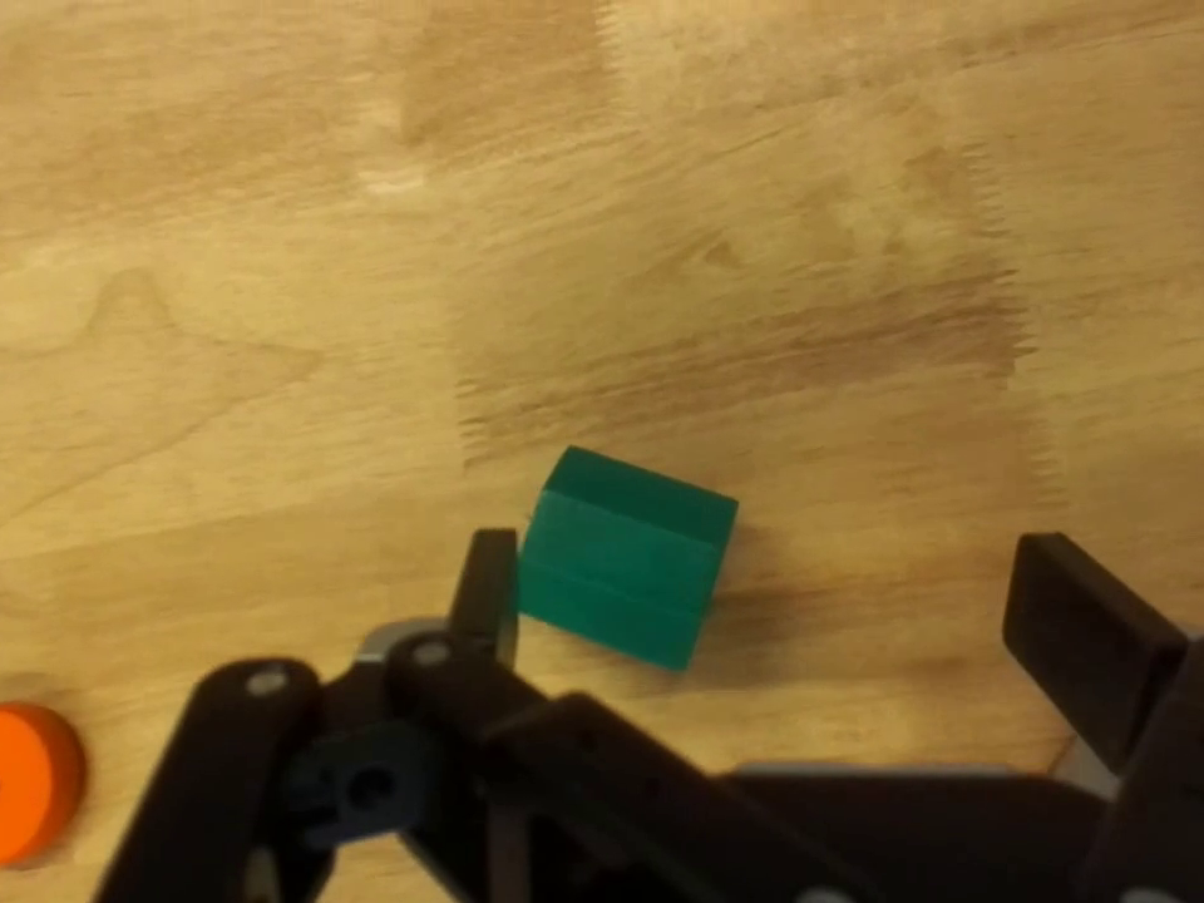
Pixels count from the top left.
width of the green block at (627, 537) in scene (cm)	4
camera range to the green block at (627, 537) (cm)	18
